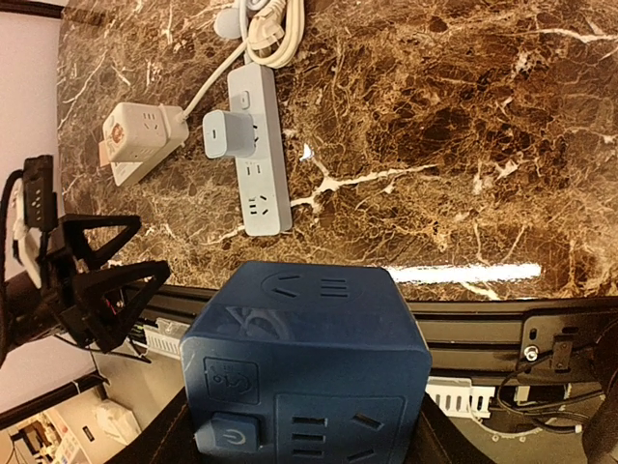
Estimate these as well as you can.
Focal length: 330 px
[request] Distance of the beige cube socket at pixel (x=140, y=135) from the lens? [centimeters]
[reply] The beige cube socket at pixel (x=140, y=135) sits about 33.5 cm away.
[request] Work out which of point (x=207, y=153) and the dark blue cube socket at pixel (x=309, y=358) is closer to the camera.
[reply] The dark blue cube socket at pixel (x=309, y=358), by the look of it.
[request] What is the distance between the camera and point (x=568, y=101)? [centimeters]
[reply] The camera is 18.8 cm from point (x=568, y=101).
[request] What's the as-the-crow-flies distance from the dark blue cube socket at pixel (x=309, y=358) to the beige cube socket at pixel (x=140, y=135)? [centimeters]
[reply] Roughly 35.0 cm.
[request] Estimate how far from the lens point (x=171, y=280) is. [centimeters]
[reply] 45.9 cm.
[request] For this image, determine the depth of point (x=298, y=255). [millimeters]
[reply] Roughly 339 mm from the viewpoint.
